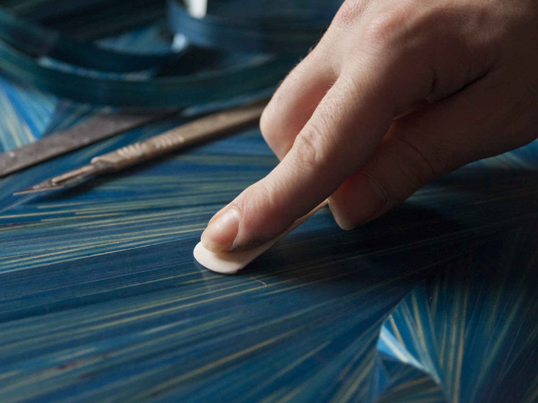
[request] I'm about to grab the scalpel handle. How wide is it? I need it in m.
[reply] 0.008
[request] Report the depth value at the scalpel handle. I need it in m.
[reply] 0.356
